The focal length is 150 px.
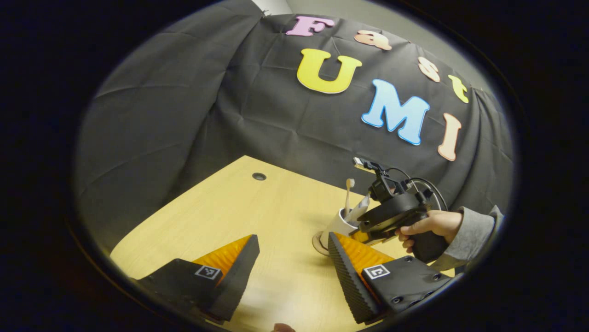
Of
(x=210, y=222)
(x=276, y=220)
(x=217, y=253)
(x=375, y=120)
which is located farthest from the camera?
(x=375, y=120)

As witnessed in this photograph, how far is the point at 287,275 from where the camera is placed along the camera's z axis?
0.815ft

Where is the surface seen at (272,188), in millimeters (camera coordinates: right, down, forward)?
(-87, 86, 576)

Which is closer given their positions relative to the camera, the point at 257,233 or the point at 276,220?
the point at 257,233

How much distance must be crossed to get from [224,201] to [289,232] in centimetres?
22.5

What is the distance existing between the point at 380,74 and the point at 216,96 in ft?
3.689

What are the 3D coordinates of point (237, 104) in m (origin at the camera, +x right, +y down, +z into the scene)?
(-0.372, -0.480, 0.820)

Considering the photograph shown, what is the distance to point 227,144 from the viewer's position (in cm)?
90.3

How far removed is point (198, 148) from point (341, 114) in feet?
3.315

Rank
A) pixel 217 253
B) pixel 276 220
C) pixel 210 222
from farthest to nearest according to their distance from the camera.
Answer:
pixel 276 220 > pixel 210 222 > pixel 217 253

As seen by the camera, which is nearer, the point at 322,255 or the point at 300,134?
the point at 322,255

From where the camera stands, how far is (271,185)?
1.973ft

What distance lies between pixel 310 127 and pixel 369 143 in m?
0.364

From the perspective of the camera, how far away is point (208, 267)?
0.066 meters

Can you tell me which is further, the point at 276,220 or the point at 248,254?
the point at 276,220

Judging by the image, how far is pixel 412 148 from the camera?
2.308 ft

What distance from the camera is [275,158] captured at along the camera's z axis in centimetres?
87.9

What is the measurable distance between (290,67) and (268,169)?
2.422 feet

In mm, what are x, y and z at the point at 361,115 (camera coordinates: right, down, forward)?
(386, -358, 737)

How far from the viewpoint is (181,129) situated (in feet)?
2.162

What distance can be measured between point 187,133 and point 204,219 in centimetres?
70.9

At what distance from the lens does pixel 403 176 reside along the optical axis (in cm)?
76.5

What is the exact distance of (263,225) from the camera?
1.255 ft
